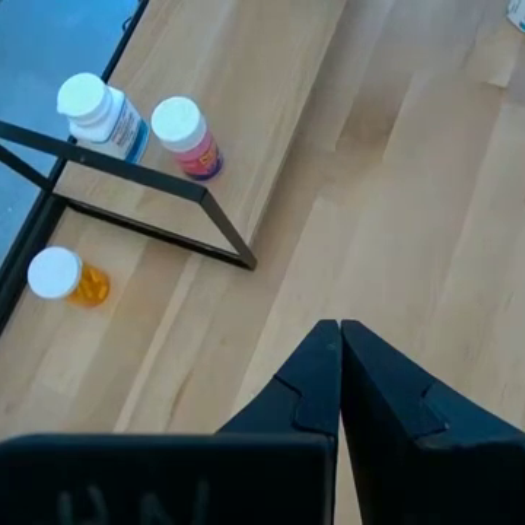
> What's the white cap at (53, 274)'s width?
5 cm.
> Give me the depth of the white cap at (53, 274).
40 cm.
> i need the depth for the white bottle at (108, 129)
38 cm.
